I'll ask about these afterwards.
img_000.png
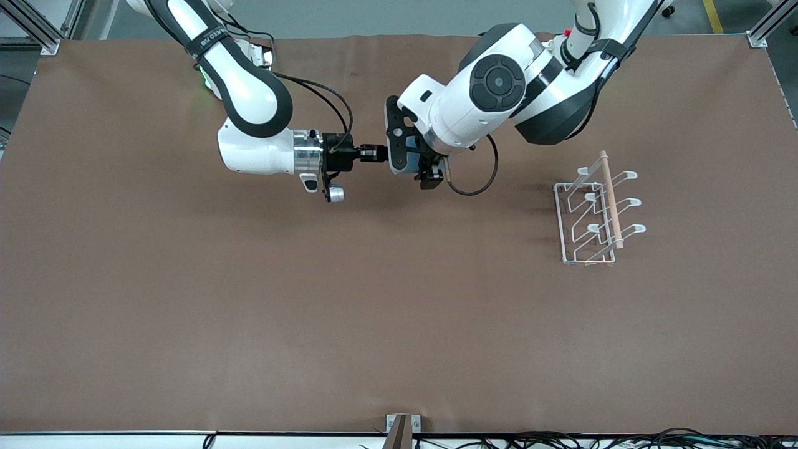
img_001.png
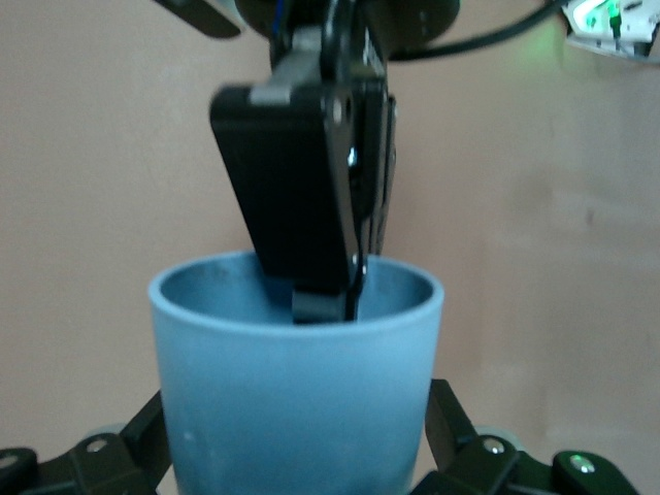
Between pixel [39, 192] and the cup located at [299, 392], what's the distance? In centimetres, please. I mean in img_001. Roughly 44.6 cm.
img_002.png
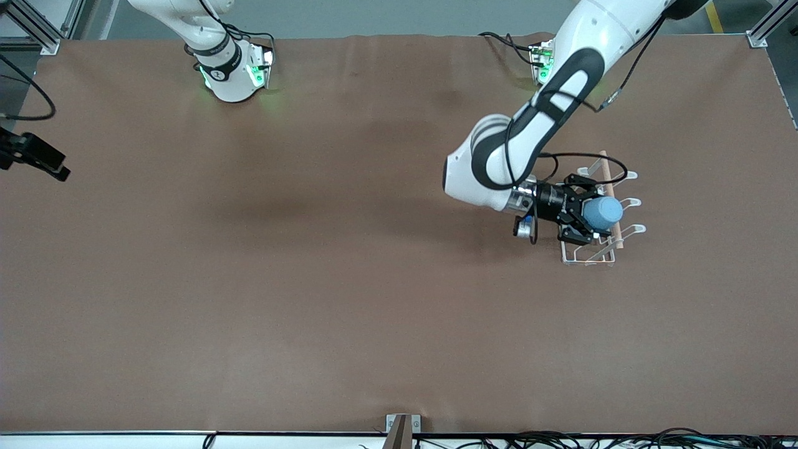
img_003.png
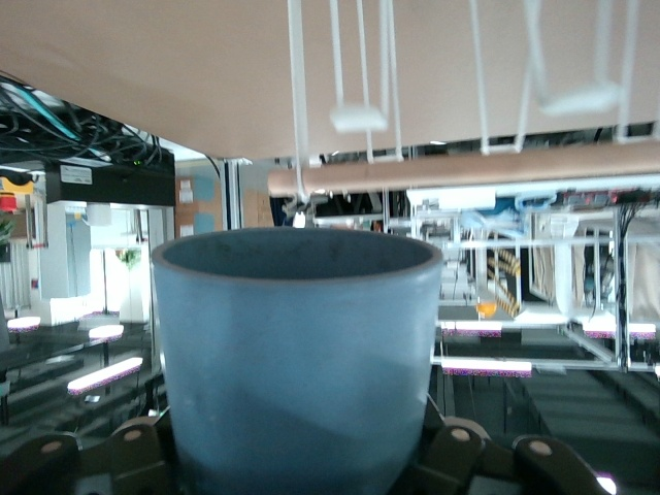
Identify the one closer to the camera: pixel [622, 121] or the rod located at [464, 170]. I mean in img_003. The rod located at [464, 170].
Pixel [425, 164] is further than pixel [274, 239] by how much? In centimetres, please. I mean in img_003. Roughly 4.5 cm.
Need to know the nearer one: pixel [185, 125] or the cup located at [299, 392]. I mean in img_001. The cup located at [299, 392].
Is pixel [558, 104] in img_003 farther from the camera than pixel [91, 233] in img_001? Yes.
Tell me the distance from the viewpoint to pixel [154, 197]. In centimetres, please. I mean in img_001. Roughly 43.6 cm.
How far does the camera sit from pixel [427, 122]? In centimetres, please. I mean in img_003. Roughly 69.5 cm.
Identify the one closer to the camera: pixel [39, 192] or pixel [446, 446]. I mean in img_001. Pixel [446, 446].
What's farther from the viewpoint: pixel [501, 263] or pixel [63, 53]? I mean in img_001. Pixel [501, 263].
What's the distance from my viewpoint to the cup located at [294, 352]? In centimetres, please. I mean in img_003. Roughly 7.9 cm.
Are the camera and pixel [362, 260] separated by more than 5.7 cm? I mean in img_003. Yes.
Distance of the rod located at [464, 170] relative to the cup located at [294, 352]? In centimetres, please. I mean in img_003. Roughly 13.6 cm.
